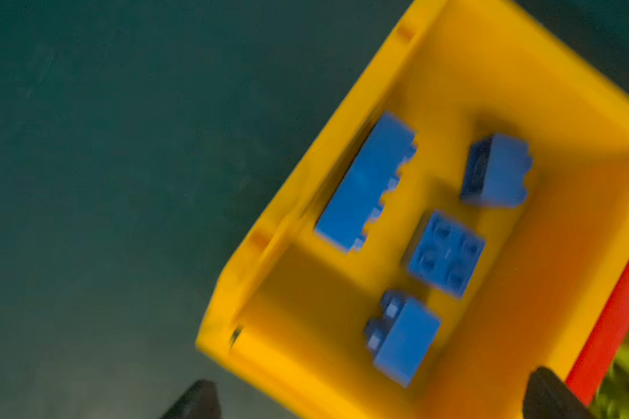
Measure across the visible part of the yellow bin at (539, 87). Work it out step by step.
Actual size ≈ 12.0 cm
Edges: (313, 143), (587, 338)
Apparent size = √((587 − 313)² + (338 − 143)²) = 336 px
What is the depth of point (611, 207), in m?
0.16
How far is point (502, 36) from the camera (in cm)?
15.7
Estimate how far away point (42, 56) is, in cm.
20.9
